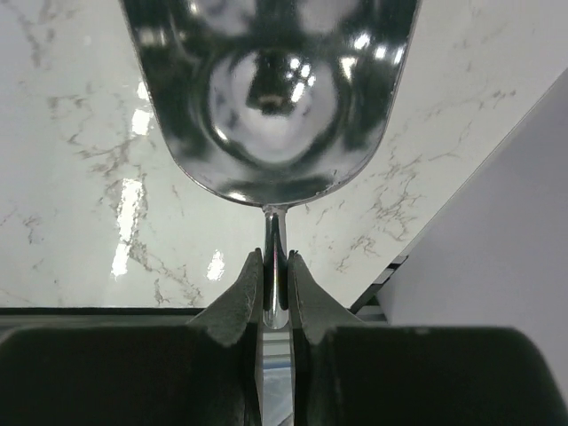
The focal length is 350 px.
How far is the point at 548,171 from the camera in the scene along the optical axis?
0.23 meters

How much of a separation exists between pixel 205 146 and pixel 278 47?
1.44 inches

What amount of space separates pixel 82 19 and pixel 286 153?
0.08 metres

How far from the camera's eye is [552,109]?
0.22m

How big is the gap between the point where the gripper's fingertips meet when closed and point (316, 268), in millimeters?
102

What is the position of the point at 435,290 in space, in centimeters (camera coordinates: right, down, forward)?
(13.6, 6.8, 30.8)

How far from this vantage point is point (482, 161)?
8.32 inches

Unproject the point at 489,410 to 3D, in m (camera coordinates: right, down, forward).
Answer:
(0.018, 0.017, 0.030)

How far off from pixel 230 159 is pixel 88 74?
2.45 inches

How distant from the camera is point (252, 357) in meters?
0.08

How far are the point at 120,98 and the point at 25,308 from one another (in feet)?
0.49

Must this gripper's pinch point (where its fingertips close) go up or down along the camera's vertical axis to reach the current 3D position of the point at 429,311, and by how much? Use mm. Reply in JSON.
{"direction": "down", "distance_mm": 67}

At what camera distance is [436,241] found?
0.31 meters

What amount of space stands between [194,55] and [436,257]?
0.919 ft

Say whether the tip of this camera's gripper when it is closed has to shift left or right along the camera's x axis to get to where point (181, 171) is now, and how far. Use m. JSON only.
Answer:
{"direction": "left", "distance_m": 0.045}

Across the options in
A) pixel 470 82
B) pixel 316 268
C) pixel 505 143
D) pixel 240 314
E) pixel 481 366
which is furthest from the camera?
pixel 316 268

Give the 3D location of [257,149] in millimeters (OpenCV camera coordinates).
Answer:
(-8, -21, 111)

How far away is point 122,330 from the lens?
0.114ft

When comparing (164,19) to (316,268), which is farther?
(316,268)

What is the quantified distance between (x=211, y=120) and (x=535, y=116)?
0.769 ft

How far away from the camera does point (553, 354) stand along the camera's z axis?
22.3cm

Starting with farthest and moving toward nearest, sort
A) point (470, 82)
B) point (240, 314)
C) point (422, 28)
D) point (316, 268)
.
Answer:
point (316, 268) → point (470, 82) → point (422, 28) → point (240, 314)

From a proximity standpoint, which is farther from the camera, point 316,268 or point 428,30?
point 316,268

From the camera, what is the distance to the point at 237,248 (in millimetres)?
210

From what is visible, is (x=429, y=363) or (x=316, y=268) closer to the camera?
(x=429, y=363)

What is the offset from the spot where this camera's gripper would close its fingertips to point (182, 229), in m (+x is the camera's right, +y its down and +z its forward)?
(-0.052, -0.012, 0.038)

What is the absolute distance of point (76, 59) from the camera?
0.387 feet
